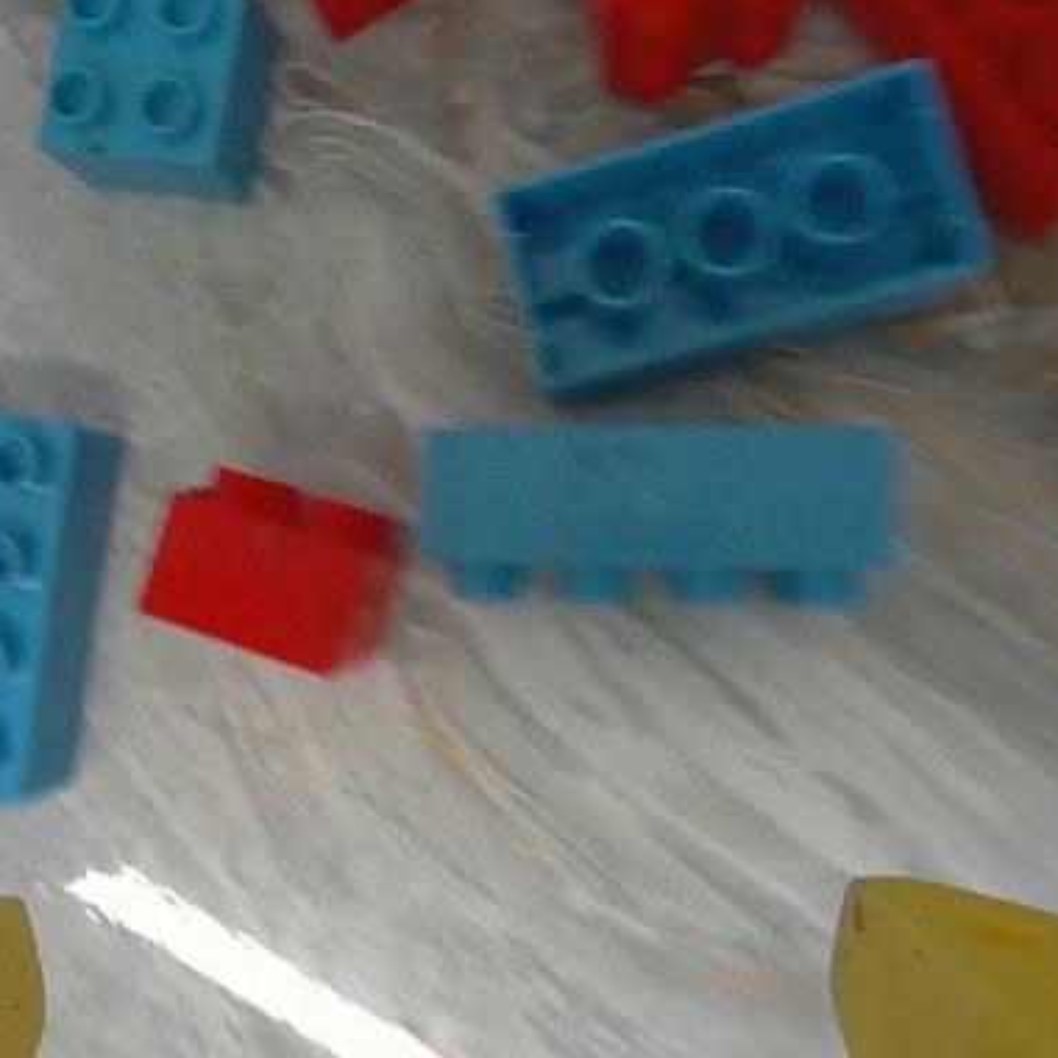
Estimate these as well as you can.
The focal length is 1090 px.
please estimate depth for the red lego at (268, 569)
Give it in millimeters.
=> Around 158 mm.
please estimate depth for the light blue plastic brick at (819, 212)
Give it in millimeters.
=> Around 158 mm.
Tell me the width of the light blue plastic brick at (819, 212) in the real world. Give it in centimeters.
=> I'd say 3.3 cm.
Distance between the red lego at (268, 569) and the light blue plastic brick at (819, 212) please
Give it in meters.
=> Somewhere around 0.096 m.
